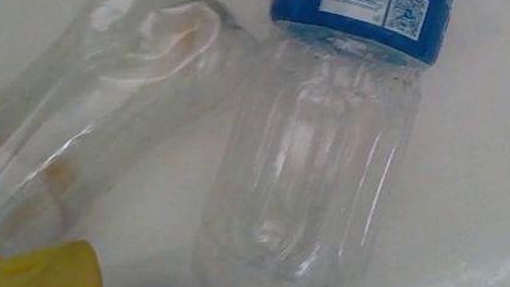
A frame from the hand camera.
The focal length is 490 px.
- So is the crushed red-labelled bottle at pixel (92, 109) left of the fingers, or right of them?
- left
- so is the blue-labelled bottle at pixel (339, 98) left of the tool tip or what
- no
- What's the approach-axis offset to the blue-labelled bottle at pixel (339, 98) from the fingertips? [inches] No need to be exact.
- 3 in
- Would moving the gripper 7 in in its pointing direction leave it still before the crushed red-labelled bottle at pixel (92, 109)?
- no
